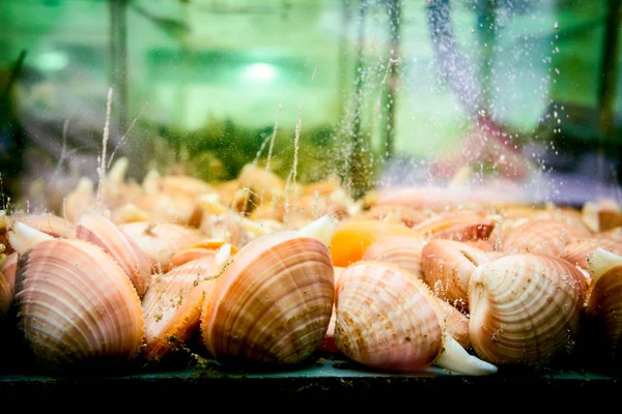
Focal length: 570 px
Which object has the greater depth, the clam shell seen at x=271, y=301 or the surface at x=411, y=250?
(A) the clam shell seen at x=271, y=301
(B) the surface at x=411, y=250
B

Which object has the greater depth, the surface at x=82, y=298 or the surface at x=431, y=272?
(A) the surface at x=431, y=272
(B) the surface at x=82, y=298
A

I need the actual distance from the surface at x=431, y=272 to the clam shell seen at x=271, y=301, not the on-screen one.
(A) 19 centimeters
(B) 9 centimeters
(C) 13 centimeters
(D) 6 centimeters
C

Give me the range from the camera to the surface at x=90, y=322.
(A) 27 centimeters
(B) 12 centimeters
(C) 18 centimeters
A

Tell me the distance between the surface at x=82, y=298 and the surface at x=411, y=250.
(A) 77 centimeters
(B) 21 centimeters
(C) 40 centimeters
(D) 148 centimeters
B

